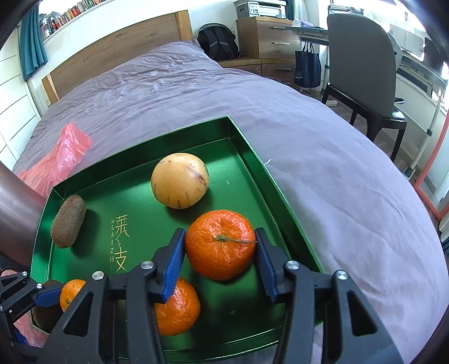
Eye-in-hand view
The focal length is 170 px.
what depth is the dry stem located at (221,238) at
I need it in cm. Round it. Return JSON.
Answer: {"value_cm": 10}
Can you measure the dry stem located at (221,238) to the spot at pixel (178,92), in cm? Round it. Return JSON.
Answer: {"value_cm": 42}
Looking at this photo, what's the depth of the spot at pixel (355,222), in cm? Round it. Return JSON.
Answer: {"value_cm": 11}
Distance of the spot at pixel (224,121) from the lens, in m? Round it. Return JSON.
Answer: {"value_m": 0.20}
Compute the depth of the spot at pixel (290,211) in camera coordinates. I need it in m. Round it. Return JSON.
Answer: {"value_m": 0.11}
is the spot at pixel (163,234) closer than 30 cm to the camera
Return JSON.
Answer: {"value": true}
